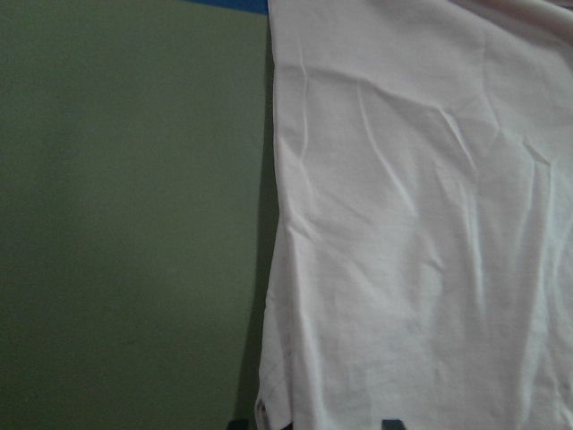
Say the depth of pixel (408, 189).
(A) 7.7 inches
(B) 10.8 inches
A
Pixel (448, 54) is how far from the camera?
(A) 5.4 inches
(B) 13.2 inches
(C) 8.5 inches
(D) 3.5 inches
C
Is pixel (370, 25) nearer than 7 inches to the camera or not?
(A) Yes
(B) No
B
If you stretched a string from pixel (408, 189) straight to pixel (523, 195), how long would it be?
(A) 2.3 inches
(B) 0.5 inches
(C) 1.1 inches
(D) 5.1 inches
A
